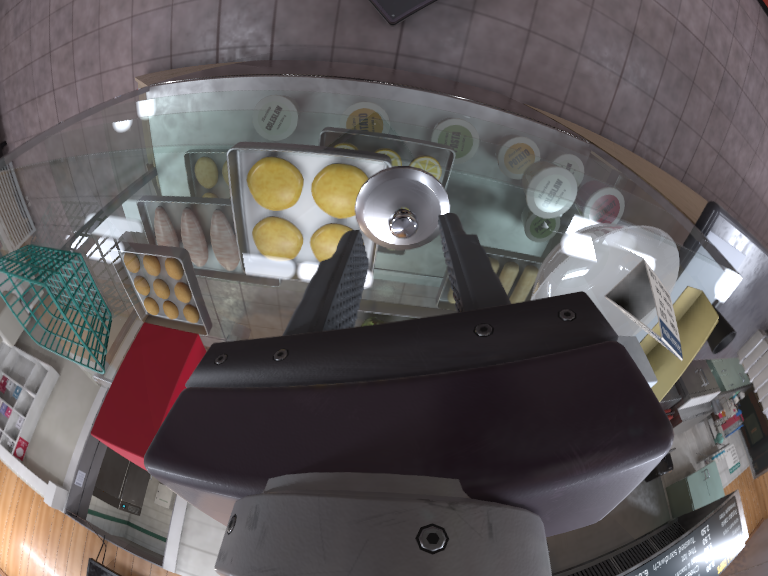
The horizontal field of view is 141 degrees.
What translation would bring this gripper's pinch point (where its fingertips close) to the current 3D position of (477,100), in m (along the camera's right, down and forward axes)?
(0.215, -0.425, 0.453)

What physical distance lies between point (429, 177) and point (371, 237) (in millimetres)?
63

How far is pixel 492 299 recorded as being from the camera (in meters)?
0.09

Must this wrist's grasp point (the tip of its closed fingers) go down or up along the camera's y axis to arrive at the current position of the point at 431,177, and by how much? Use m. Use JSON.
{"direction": "up", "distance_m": 0.045}

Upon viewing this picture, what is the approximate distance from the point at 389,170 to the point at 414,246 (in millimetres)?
64

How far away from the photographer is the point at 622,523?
157.9 centimetres

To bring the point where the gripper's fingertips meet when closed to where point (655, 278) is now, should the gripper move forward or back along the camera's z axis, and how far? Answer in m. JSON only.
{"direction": "forward", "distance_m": 0.058}

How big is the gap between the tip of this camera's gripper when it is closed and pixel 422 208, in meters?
0.04

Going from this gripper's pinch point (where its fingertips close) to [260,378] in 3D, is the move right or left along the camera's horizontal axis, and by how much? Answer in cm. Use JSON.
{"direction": "left", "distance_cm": 4.1}

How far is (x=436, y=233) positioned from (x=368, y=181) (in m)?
0.06

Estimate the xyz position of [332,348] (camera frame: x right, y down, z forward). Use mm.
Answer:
(-13, 15, 74)

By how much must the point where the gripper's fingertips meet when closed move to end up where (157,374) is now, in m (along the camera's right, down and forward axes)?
(-0.266, 0.126, 0.094)

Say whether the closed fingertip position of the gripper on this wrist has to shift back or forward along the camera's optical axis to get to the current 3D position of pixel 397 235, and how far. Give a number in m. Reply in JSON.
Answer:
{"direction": "forward", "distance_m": 0.020}

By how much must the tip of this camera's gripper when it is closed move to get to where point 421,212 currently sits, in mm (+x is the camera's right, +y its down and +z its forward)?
(15, -24, 28)

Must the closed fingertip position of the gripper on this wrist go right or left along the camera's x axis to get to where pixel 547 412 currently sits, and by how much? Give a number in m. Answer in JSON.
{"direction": "right", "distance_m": 0.017}

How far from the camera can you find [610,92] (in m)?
1.10

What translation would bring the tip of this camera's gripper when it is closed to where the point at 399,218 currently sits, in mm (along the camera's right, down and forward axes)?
(-1, -16, 12)

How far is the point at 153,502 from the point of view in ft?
12.99

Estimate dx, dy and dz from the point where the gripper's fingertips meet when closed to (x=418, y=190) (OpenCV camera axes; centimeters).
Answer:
(1.2, -3.7, 1.7)

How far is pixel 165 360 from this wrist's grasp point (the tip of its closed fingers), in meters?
0.31
